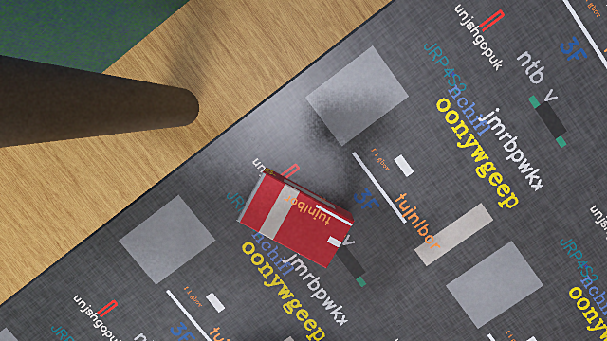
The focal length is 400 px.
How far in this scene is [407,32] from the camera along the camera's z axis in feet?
0.907

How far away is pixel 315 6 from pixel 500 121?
0.725 m

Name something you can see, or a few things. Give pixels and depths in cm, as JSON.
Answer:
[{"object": "box", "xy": [296, 217], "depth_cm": 27.3}]

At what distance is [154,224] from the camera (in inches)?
11.77

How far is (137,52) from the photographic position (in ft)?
3.072

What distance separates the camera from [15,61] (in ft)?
1.267

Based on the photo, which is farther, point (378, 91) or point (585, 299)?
point (585, 299)

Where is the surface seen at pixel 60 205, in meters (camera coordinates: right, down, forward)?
(-0.599, 0.085, 0.992)

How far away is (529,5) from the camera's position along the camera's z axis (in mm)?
273

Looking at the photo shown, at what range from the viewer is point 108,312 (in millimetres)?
310

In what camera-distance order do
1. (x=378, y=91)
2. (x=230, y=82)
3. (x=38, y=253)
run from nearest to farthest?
(x=378, y=91)
(x=230, y=82)
(x=38, y=253)

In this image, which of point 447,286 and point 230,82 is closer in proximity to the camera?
point 447,286

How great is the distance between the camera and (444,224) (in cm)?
29.6

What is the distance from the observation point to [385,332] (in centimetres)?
30.9

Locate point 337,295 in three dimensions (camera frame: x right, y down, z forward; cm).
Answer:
(2.5, 9.4, 30.5)

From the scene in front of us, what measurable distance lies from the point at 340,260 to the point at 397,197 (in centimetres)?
6.3

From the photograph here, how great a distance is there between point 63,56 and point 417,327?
785mm

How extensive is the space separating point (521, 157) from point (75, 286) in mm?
344
